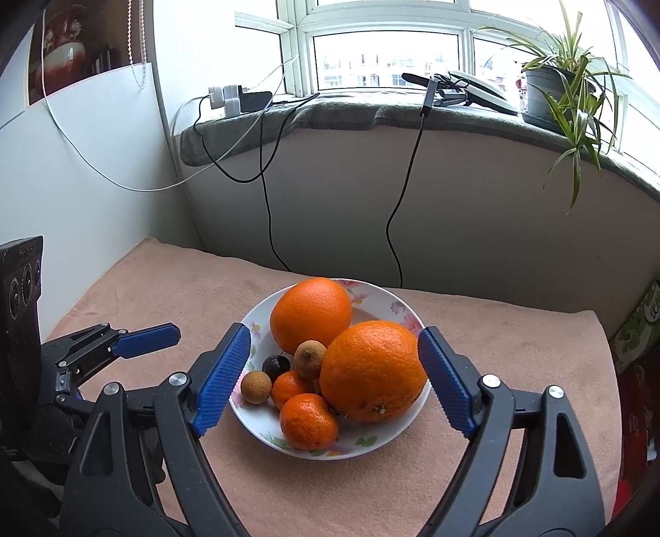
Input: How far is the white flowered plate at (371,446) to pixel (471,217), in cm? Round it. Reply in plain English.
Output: The distance is about 33 centimetres.
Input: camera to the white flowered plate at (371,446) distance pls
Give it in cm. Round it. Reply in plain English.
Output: Looks like 14 centimetres.
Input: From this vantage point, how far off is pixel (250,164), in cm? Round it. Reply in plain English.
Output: It's roughly 41 centimetres from the lens.
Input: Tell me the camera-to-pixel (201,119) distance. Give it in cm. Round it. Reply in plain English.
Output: About 45 centimetres from the camera.
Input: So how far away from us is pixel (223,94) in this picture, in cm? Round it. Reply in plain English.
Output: I'd estimate 39 centimetres.
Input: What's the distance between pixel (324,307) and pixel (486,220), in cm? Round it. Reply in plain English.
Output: The distance is about 29 centimetres.
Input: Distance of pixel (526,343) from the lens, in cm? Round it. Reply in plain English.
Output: Pixel (526,343) sits about 21 centimetres away.
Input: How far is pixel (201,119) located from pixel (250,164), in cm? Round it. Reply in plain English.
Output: I'd say 21 centimetres.
